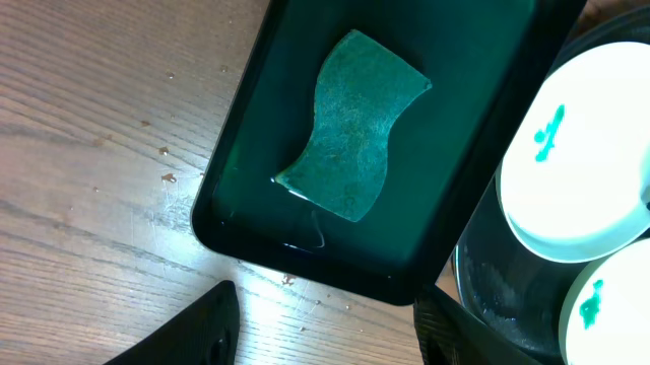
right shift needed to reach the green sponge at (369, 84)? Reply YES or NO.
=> YES.
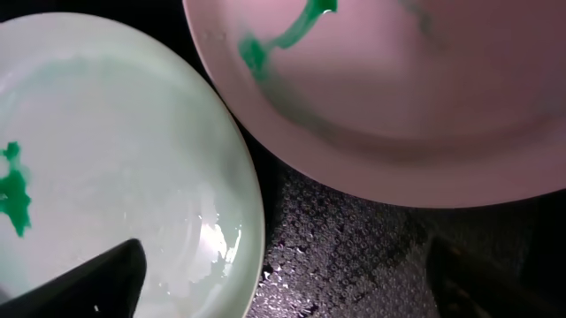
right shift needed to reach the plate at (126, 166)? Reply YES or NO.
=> NO.
